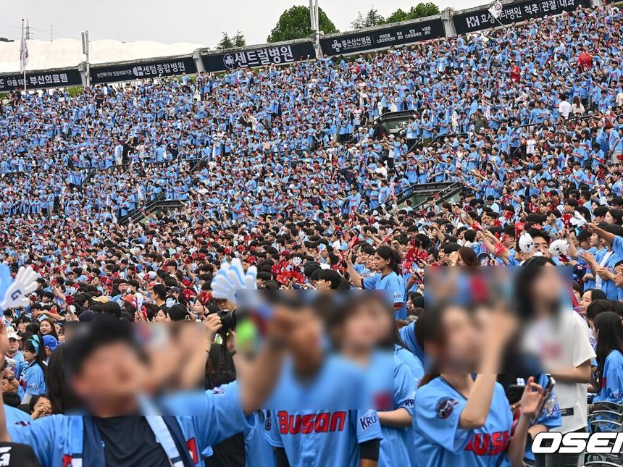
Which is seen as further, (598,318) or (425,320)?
(598,318)

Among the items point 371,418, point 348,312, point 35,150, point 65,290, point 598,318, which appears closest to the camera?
point 348,312

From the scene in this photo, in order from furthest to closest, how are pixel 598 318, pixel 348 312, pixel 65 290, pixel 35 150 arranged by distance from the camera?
pixel 35 150 > pixel 65 290 > pixel 598 318 > pixel 348 312

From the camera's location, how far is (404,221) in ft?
59.5

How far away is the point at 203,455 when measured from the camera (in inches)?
128

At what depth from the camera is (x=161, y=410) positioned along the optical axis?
2.75 metres

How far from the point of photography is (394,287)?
27.9ft

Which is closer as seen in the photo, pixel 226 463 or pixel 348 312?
pixel 348 312

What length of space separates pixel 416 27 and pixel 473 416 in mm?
37148

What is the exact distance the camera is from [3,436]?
9.61 ft

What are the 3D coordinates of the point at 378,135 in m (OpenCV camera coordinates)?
(2.25, -3.31, 30.27)

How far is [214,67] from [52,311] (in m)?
31.4

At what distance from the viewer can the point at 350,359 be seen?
2699 mm

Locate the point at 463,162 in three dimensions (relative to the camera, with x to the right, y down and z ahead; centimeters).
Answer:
(396, -184, 2343)

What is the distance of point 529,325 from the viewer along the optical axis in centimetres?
248

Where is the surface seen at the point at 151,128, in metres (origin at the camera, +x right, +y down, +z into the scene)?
(-6.95, -4.55, 38.78)

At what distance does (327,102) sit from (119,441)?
3154 centimetres

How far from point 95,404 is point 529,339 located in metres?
1.33

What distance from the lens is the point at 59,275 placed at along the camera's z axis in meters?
21.9

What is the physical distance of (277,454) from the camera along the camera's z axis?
15.4 feet

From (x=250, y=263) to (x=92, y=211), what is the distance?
65.8 feet

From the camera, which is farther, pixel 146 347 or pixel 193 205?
pixel 193 205

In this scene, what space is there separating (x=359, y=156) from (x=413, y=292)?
1914 centimetres
